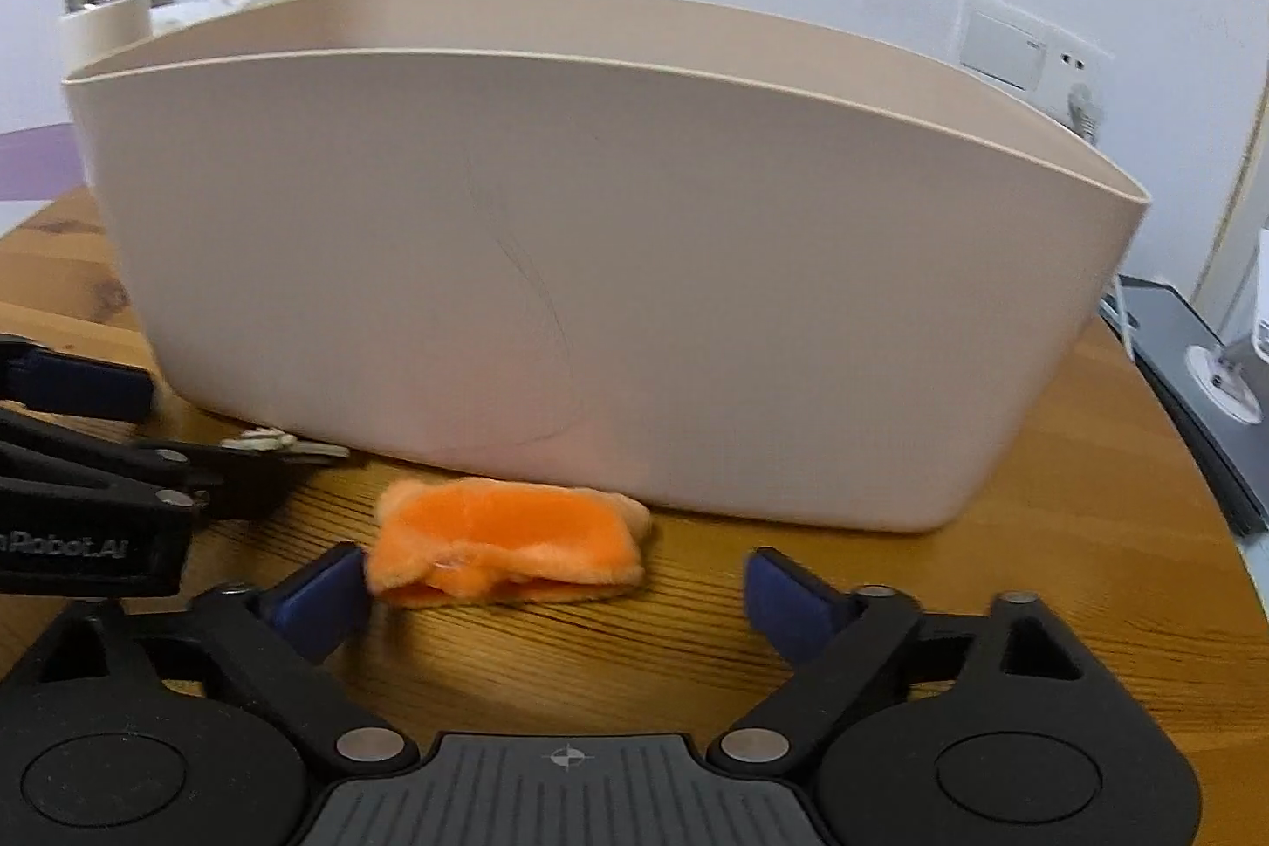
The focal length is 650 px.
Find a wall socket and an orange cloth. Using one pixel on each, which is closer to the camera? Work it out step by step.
Wall socket: at (1014, 49), depth: about 40.2 cm
Orange cloth: at (471, 538), depth: about 13.5 cm
Comparison: 13.5 < 40.2
Closer to the camera: orange cloth
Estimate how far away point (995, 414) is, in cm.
13.0
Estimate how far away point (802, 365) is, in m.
0.128
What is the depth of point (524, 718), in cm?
13.1
